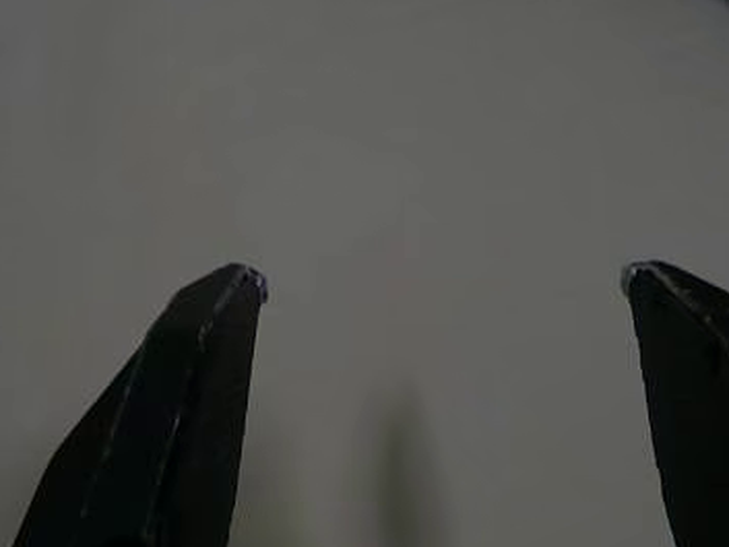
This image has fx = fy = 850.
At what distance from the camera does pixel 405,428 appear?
0.221m
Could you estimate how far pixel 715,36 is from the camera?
0.274m
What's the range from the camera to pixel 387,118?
0.272m
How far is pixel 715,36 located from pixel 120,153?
0.203m
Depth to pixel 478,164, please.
0.258m
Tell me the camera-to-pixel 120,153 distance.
0.279m
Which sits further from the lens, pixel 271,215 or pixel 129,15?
pixel 129,15
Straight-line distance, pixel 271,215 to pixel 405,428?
0.079m
